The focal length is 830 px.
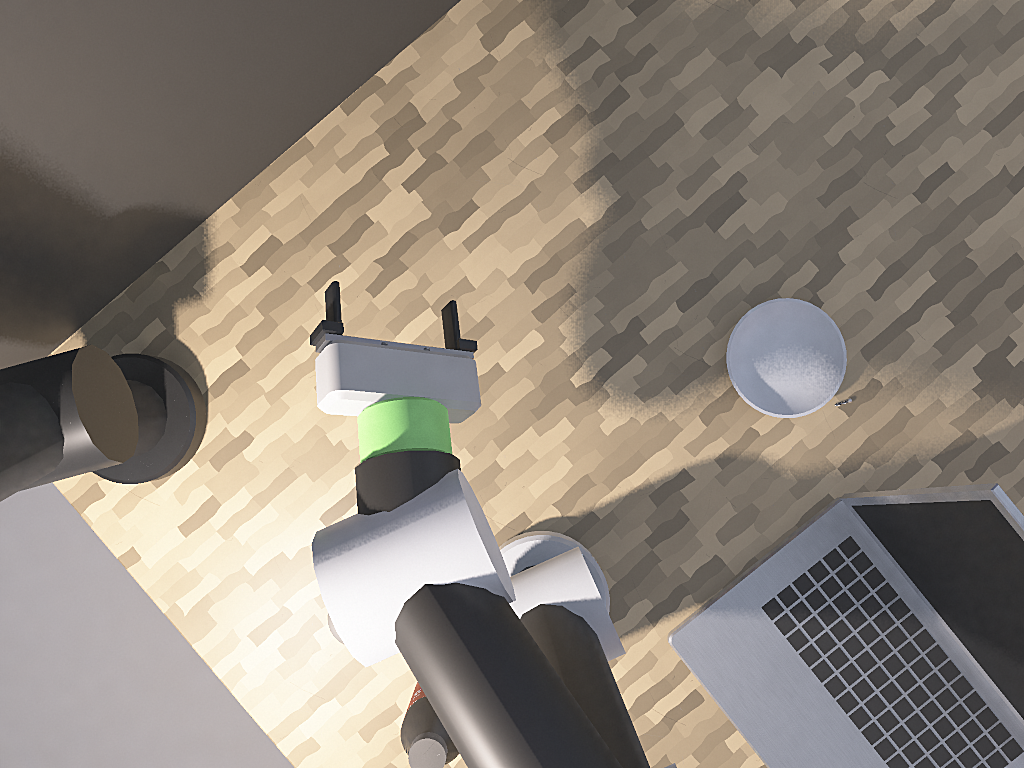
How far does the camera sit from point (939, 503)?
678 mm

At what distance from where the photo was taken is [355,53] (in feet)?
2.532

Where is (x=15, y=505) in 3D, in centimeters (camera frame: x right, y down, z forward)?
(-89.8, 22.0, 150.8)

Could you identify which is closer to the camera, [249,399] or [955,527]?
[955,527]

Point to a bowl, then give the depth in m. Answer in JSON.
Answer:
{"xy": [786, 358], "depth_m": 0.821}

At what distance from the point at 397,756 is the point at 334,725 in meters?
0.069

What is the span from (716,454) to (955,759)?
368mm

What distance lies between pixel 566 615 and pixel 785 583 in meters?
0.270

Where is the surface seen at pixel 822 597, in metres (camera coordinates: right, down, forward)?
(0.300, 0.206, 0.805)

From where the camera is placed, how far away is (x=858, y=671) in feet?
2.635

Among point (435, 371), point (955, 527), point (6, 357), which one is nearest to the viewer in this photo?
point (435, 371)

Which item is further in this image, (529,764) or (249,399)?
(249,399)

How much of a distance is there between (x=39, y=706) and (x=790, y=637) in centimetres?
135.6

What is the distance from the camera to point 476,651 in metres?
0.490

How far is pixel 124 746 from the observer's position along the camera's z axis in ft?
4.903

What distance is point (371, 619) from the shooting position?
517mm

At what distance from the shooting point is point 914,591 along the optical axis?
80.6 centimetres

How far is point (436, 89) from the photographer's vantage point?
83.5cm
